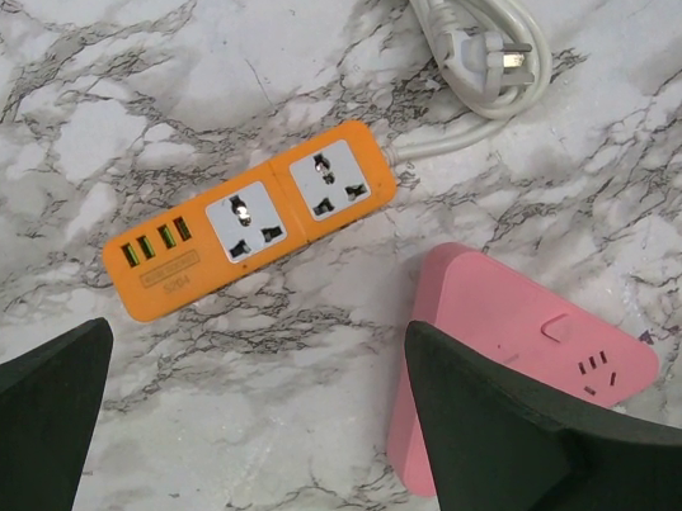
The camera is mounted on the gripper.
Q1. If the orange power strip is towed to the left on screen, is it being pulled toward the pink cube adapter?
A1. No

Q2. Taking error as where the robot ended minus where it should be, in image x increasing rightward: if it should be at the orange power strip but ended at the pink cube adapter, is the error positive or negative?
A2. Positive

